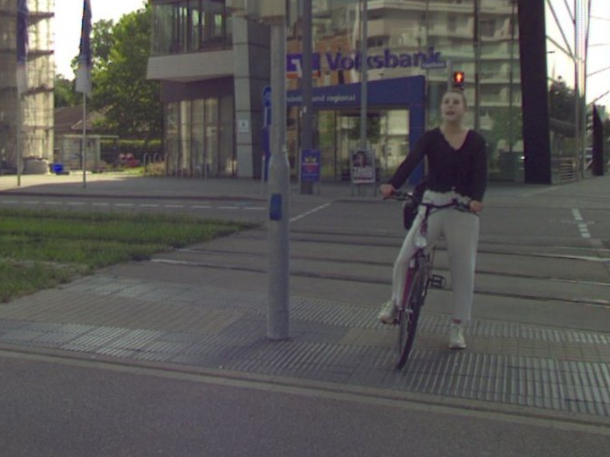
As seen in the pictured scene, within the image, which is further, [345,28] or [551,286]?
[345,28]

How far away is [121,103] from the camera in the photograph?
71201 mm

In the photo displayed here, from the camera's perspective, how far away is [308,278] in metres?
10.0

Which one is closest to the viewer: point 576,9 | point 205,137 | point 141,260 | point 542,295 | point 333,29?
point 542,295

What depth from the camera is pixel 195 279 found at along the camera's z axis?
952 cm

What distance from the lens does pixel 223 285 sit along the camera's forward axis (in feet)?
30.1

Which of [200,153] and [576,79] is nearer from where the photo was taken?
[576,79]

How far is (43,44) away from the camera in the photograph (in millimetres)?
45738

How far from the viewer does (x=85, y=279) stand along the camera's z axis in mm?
9264

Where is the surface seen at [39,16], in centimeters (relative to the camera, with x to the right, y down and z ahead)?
(-1487, -1157, 4789)

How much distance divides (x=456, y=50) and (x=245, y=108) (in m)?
8.54

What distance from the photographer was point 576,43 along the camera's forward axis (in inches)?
1546

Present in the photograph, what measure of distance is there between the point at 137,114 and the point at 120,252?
206ft

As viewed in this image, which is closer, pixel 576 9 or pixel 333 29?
pixel 333 29

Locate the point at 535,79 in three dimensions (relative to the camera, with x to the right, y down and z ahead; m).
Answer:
(7.69, -4.97, 31.78)

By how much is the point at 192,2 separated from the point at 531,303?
1331 inches

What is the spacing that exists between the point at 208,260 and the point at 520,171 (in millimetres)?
25533

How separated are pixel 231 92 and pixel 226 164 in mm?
3626

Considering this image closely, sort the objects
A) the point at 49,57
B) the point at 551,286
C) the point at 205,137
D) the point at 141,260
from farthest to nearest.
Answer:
the point at 49,57 → the point at 205,137 → the point at 141,260 → the point at 551,286

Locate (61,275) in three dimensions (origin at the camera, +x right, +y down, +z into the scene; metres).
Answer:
(-2.64, 0.51, 9.47)

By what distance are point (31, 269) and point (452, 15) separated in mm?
30103

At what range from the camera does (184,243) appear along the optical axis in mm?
12813

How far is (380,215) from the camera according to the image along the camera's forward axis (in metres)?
20.4
